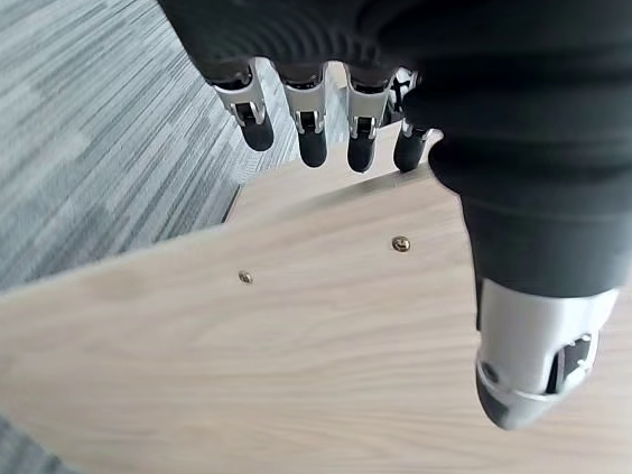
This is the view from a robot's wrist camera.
**What's the distance to the surface at (179, 284) from the camera position (millimetres)? Return JSON.**
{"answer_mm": 210}

**Camera distance of the surface at (361, 128) (millimetres)? Return JSON.**
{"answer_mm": 147}

**which one is more distant the surface at (305, 462) or the surface at (435, 187)
Return JSON.**
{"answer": "surface at (305, 462)"}

**Tell me which of the surface at (358, 397) and the surface at (84, 202) is more distant from the lens. Return JSON.**
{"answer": "surface at (84, 202)"}

**what is distance of the surface at (501, 440) to the camera
I need it in millimetres. Return JSON.**
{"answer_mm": 210}

